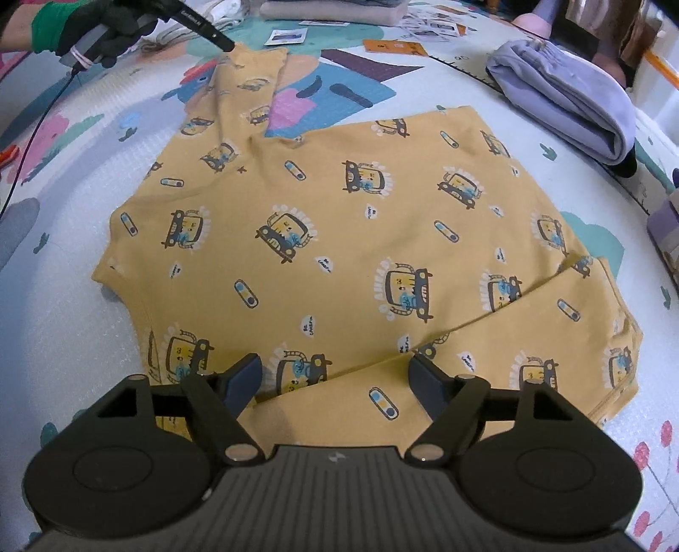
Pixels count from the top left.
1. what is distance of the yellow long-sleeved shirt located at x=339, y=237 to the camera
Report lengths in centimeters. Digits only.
19.2
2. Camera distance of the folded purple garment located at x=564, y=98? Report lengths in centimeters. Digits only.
22.3
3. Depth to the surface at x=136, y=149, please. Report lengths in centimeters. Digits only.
25.1
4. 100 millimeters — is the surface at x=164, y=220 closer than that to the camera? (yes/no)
No.
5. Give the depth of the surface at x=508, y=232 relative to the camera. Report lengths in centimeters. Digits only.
19.3
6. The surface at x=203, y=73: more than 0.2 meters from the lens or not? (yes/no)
Yes.
